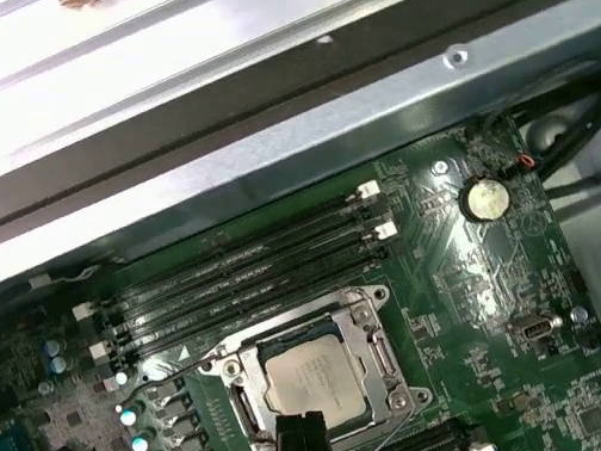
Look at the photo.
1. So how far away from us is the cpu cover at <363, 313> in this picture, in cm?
approximately 23.2 cm
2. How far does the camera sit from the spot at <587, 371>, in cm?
approximately 23.9 cm
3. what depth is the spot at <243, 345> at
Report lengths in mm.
approximately 230 mm
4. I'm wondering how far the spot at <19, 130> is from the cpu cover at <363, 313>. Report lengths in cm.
approximately 21.4 cm
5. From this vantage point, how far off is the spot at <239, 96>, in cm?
approximately 8.8 cm
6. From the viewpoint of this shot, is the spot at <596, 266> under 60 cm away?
yep
